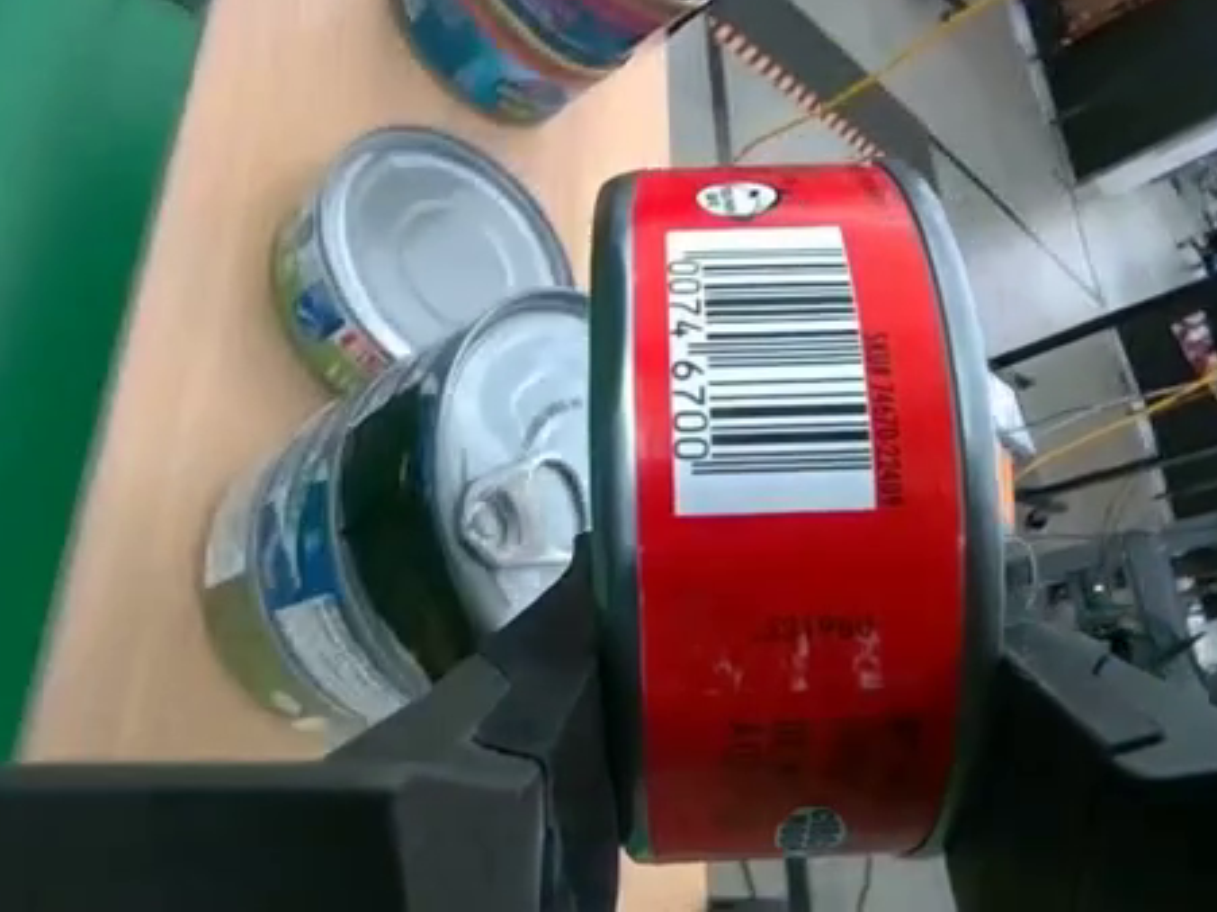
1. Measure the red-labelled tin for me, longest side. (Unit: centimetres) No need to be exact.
approx. 7 cm
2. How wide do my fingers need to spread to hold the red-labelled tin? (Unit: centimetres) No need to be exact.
approx. 3 cm
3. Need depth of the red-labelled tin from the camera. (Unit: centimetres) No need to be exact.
approx. 7 cm
